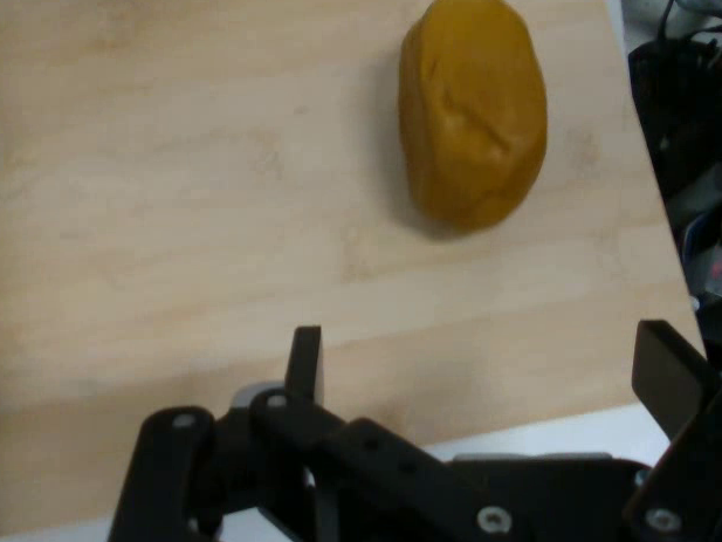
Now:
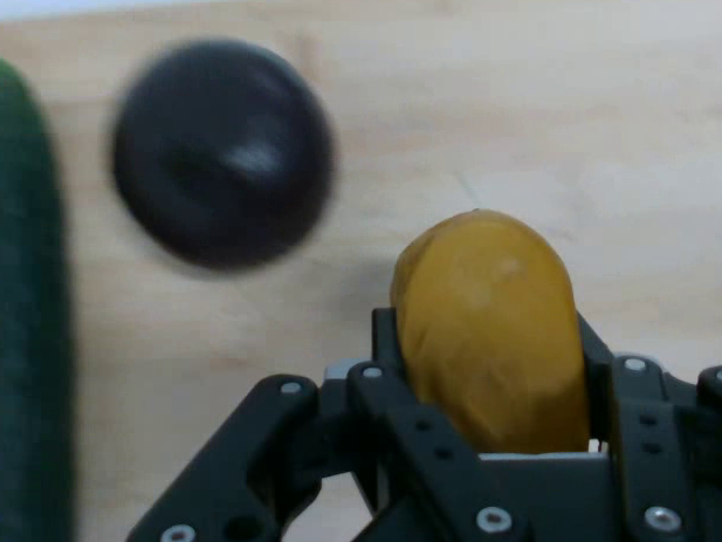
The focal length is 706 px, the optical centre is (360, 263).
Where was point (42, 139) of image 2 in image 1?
out of view
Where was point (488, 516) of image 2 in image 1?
on the gripper
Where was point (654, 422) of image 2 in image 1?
on the gripper
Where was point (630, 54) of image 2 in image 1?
out of view
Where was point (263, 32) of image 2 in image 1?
out of view
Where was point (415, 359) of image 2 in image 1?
out of view
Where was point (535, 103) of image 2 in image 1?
out of view
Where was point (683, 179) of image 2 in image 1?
out of view
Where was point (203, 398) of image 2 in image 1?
[101, 72]
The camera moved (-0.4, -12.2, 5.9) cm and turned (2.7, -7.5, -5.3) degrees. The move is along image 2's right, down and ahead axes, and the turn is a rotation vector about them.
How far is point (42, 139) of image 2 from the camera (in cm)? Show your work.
Match in image 1: out of view, so can't triangulate
Estimated depth ~ 27.5 cm
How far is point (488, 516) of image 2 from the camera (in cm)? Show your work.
Match in image 1: it moves with the camera, so can't triangulate
Estimated depth ~ 9.7 cm
